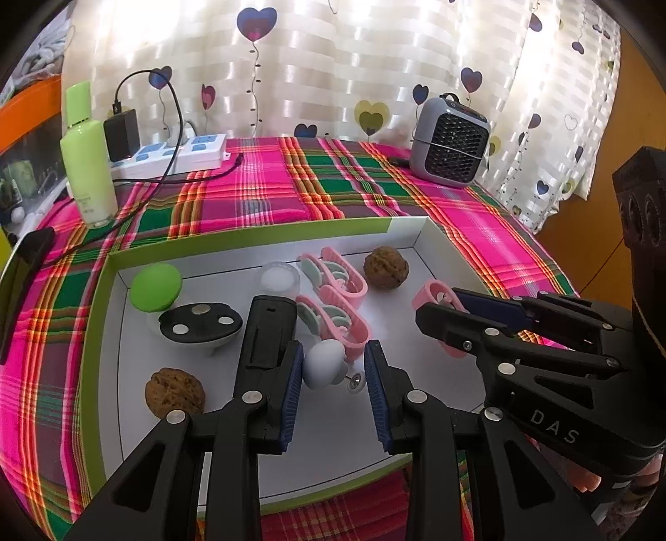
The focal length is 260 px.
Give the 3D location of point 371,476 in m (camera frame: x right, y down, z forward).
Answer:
(0.015, 0.073, 0.076)

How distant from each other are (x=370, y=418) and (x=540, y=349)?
0.296 ft

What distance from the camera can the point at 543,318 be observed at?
0.353 ft

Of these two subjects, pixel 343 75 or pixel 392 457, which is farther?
pixel 343 75

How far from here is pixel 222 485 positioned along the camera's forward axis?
41 millimetres

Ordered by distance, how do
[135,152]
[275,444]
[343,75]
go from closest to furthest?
[275,444] → [135,152] → [343,75]

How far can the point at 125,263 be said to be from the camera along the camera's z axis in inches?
4.92

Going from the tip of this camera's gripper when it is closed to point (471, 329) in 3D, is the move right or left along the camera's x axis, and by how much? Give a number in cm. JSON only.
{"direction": "right", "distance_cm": 6.6}

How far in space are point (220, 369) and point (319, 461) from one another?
2.78 inches

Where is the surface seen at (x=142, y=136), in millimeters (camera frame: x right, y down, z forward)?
(-347, -266, 312)

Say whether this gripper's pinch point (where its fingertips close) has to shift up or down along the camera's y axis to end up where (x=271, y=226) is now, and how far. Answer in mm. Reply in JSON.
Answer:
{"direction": "up", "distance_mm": 70}

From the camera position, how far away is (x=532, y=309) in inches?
4.48

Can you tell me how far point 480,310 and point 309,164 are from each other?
0.274m

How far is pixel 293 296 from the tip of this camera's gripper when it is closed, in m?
0.037

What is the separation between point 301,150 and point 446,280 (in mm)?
286

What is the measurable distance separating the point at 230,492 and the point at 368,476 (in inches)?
2.27

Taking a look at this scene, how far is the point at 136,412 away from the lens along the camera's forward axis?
9.4 centimetres

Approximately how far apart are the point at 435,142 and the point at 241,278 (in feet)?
1.003

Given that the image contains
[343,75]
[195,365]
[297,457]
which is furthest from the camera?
[343,75]

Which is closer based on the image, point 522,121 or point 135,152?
point 135,152

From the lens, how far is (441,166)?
317mm

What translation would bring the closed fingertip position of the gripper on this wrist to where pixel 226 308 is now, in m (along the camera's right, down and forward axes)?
(-0.060, -0.020, 0.005)

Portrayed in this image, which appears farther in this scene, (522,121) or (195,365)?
(522,121)

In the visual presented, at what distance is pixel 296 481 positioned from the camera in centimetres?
9.3

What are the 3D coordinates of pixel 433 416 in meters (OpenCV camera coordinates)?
(0.031, 0.041, 0.066)

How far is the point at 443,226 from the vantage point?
25.7 cm

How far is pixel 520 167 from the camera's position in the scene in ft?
2.014
